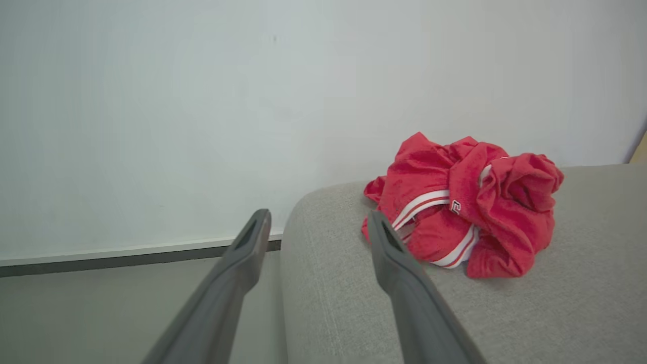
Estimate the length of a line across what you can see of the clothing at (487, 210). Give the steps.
Physical size ≈ 23.9 cm
Opposite edges: (369, 182), (553, 227)
Apparent size = √((553 - 369)² + (227 - 182)²) = 189 px
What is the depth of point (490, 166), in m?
0.24
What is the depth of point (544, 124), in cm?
78.4
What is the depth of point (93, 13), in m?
0.45
